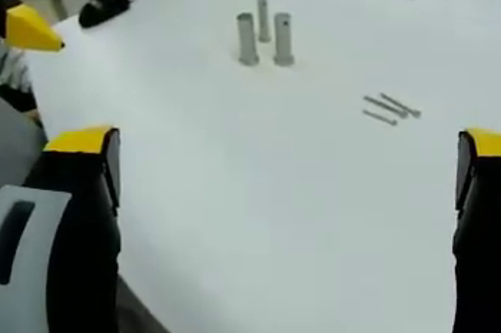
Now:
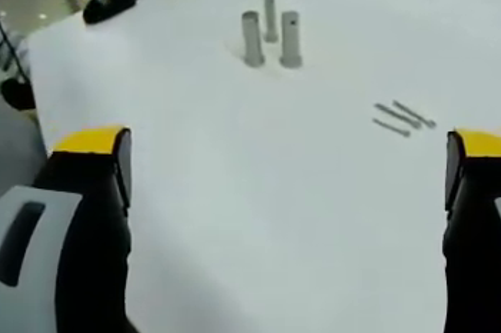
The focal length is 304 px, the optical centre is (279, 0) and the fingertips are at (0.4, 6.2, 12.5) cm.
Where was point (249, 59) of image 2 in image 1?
[244, 59]
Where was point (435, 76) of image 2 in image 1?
[420, 71]
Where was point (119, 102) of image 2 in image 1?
[120, 101]
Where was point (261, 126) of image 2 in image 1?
[258, 120]
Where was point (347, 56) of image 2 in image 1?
[336, 54]
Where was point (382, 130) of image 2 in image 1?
[371, 121]
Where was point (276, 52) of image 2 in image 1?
[270, 51]
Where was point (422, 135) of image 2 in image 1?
[409, 123]
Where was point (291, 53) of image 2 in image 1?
[284, 52]
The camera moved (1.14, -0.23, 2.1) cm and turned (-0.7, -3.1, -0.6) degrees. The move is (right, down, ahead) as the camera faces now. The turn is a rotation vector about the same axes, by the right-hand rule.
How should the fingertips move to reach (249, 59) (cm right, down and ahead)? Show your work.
Match in image 1: (244, 59)
Lens distortion: small
With the camera's turn undone = (244, 59) rotated by (0.7, 3.1, 0.6) degrees = (260, 55)
Shift in x = 260 − 249 = 11 px
Pixels from centre = 260 − 279 = -19 px
Depth = (focal length × move right − pixels from centre × move ahead) ÷ shift = (304 × 1.14 − (-19) × 2.1) ÷ 11 = (346.56 − (-39.9)) ÷ 11 = 386.46 ÷ 11 = 35.1 cm
Right of the camera = (x − centre x) × depth ÷ focal length = (249 − 279) × 35.1 ÷ 304 = -3.5 cm
Down from the camera = (y − centre y) × depth ÷ focal length = (59 − 0) × 35.1 ÷ 304 = 6.8 cm
Offset = (right, down, depth) − fingertips = (-3.5, 6.8, 35.1) − (0.4, 6.2, 12.5) = (-3.9, 0.6, 22.6) cm
Between the fingers? no
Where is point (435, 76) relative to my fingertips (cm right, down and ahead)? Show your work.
Match in image 1: (420, 71)
Lens distortion: too large to triangulate
Estimated depth ≈ 31.1 cm
Right of the camera ≈ 18.2 cm
Down from the camera ≈ 8.8 cm
Offset = (right, down, depth) − fingertips = (18.2, 8.8, 31.1) − (0.4, 6.2, 12.5) = (17.8, 2.6, 18.6) cm
Between the fingers? no
